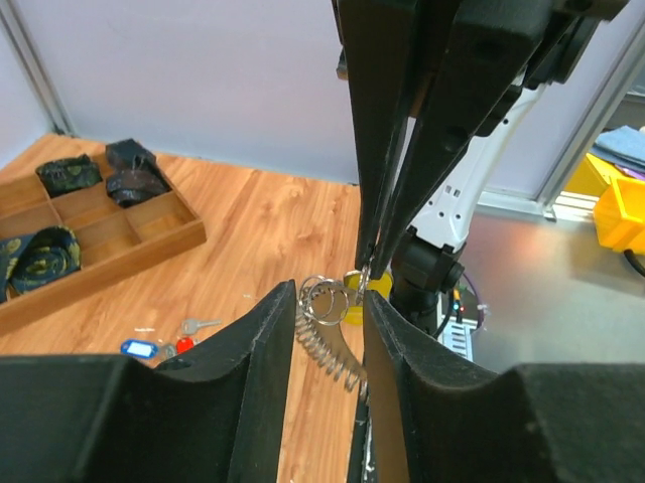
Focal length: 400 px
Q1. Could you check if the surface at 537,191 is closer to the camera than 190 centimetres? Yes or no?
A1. yes

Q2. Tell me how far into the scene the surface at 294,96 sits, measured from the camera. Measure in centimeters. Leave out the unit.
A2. 72.0

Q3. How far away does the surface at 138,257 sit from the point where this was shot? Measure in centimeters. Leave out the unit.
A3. 56.7

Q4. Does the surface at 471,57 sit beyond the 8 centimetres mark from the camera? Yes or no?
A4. yes

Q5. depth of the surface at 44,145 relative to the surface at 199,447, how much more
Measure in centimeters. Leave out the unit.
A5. 72.6

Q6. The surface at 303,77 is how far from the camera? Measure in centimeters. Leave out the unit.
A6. 69.2

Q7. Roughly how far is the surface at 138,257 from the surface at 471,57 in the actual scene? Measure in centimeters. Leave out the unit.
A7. 56.4

